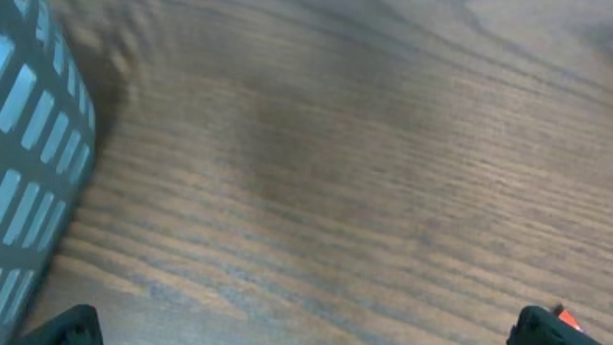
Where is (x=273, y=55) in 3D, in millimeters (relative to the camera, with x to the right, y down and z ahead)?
(-23, -81, 348)

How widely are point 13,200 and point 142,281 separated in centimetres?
11.6

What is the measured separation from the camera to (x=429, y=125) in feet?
1.131

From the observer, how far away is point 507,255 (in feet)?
1.071

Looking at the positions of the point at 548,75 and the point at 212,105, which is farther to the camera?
the point at 548,75

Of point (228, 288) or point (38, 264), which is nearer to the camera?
point (38, 264)

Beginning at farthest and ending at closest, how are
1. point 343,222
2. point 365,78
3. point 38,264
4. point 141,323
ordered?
point 365,78
point 343,222
point 141,323
point 38,264

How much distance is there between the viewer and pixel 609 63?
0.371m

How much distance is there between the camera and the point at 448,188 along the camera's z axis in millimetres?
334

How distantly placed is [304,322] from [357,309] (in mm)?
33

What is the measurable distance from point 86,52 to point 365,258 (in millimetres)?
228

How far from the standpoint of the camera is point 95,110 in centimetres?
32.6

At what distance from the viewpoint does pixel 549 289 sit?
1.061 feet

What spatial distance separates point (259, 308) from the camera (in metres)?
0.304

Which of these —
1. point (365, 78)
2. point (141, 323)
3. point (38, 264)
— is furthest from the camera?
point (365, 78)

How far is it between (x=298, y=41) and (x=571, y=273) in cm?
23.7

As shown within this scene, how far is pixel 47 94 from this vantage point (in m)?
0.203

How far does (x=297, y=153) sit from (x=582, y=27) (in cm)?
24.1

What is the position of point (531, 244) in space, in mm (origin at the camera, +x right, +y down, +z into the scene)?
(146, 46, 330)

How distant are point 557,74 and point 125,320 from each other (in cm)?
33.5

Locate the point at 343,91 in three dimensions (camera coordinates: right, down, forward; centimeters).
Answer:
(2.6, -5.6, 34.6)

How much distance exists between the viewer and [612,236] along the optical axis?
0.336m

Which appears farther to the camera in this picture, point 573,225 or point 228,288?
point 573,225
